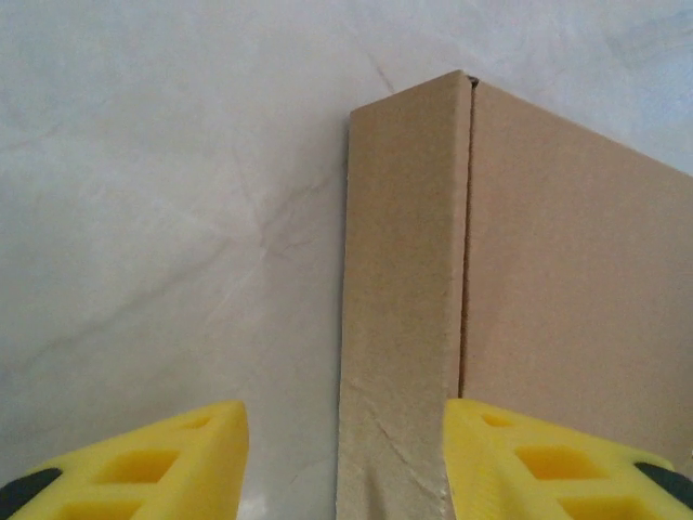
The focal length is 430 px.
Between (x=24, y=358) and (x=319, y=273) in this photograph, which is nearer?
(x=24, y=358)

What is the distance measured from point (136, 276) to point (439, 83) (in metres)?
0.08

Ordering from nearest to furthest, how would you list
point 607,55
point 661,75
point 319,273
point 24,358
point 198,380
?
point 24,358
point 198,380
point 319,273
point 607,55
point 661,75

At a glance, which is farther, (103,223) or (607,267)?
(607,267)

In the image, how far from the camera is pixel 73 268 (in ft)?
0.28

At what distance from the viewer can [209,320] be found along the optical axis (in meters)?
0.10

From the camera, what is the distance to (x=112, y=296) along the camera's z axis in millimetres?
91

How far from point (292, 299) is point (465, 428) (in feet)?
0.19

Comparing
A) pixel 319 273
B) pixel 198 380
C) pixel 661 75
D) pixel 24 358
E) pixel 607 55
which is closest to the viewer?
pixel 24 358

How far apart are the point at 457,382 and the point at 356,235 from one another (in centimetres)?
4.7

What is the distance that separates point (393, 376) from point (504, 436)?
0.129ft

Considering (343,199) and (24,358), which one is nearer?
(24,358)

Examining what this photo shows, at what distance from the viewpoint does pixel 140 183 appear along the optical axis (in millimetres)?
94

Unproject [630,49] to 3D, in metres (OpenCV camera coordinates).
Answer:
(0.177, -0.130, 0.257)

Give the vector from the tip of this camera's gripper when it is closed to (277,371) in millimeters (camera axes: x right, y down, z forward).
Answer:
(-18, -5, 23)

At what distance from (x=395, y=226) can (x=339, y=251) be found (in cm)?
2.6

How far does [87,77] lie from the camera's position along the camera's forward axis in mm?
87

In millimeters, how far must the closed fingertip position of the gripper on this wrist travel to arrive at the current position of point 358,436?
31

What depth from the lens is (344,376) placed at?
0.408 ft

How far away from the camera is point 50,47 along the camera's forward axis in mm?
83

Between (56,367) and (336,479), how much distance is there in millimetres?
85

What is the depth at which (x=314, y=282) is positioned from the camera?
0.402 feet

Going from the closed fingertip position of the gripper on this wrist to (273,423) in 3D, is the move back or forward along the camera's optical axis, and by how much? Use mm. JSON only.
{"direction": "forward", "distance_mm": 23}

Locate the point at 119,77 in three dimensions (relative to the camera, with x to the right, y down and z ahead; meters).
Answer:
(-0.047, -0.040, 0.091)

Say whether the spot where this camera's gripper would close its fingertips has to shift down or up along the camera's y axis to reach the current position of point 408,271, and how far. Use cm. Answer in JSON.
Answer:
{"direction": "up", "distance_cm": 3.3}

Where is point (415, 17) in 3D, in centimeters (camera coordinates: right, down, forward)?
(2.6, -8.3, 14.4)

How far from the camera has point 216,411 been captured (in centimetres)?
8.3
